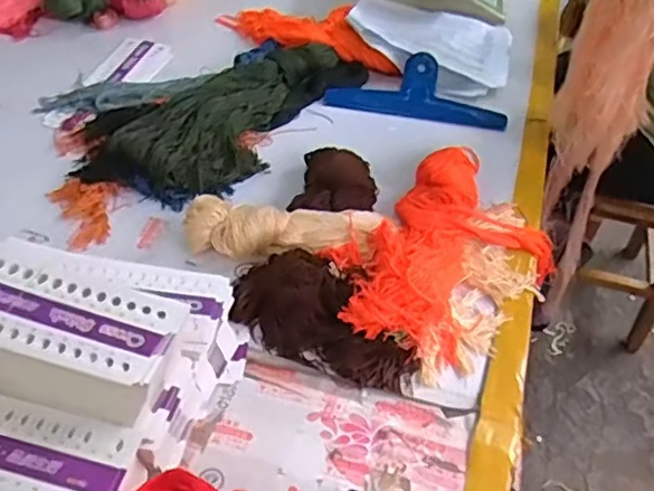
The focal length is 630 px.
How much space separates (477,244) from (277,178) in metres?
0.297

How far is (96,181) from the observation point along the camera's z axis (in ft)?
2.910

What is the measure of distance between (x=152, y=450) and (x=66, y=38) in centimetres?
90.2

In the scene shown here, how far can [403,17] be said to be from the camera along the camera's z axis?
1190 mm

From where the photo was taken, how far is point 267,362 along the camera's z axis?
0.716 meters

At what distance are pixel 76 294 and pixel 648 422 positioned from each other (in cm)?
145.2

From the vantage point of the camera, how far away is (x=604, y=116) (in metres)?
0.937

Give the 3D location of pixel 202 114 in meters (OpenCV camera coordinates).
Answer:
(-0.184, -0.194, 0.951)

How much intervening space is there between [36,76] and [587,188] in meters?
1.076

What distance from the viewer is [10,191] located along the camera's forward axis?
0.898m

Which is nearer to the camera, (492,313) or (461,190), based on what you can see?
(492,313)

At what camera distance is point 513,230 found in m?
0.864

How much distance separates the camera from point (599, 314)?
1.751 metres

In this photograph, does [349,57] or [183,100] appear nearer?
[183,100]

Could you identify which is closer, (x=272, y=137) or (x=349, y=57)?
(x=272, y=137)

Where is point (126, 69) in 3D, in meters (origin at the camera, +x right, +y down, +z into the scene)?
(-0.344, -0.303, 1.109)

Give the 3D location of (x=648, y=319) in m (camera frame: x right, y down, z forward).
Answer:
(0.820, 0.187, 1.580)

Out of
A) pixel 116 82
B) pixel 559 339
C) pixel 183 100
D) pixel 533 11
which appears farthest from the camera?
pixel 559 339

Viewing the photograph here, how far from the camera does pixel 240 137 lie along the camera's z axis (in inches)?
38.31

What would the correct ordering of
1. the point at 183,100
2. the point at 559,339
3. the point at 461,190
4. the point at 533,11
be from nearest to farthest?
1. the point at 461,190
2. the point at 183,100
3. the point at 533,11
4. the point at 559,339

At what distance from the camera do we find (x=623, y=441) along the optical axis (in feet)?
4.841

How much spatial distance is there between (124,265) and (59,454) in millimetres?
223

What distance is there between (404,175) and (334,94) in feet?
0.782
